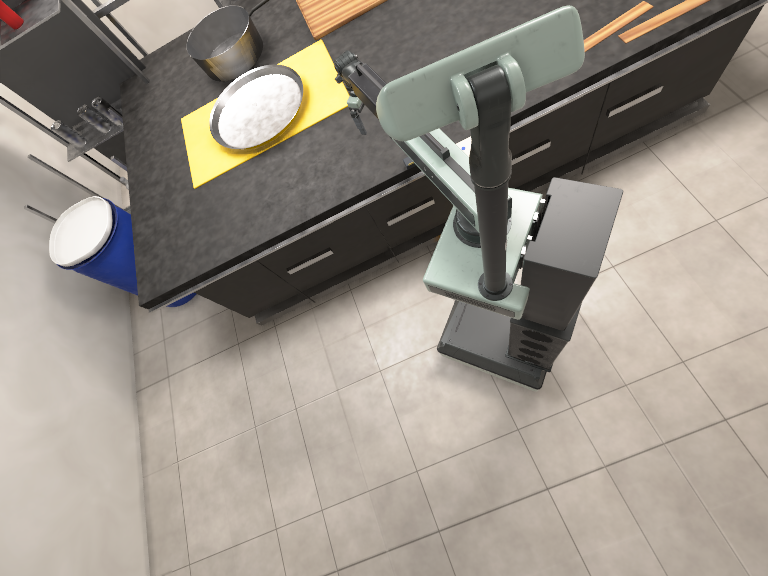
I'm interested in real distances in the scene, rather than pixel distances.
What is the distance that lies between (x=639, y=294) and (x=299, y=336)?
6.811 ft

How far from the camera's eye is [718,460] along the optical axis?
1798 millimetres

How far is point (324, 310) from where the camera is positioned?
2.647 metres

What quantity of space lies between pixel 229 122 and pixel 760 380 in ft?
10.137

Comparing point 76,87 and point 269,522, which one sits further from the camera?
point 76,87

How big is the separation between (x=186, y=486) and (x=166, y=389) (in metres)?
0.690

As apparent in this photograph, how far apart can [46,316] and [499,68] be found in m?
3.087

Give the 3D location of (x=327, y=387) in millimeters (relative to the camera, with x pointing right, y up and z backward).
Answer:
(-359, -633, -2449)

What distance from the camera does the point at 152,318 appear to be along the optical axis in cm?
304.7

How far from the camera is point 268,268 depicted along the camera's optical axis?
2.093 m

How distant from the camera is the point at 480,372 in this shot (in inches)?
87.58

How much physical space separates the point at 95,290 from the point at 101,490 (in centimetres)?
142.3

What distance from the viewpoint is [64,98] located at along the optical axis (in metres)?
2.718

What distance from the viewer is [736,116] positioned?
2.327 m

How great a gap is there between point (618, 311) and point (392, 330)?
51.01 inches

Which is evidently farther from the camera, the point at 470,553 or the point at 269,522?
the point at 269,522

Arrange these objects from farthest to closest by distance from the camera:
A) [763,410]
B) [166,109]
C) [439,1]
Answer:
[166,109], [439,1], [763,410]

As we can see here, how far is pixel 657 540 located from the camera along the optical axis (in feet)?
5.773

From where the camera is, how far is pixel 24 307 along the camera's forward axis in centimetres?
235.4

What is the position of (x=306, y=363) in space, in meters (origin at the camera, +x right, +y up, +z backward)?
(-0.513, -0.499, -2.547)

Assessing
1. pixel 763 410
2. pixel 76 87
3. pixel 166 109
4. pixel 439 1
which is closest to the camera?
pixel 763 410

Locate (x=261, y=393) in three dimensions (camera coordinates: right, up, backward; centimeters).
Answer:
(-81.5, -70.2, -256.2)

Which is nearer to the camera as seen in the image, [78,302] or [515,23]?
[515,23]
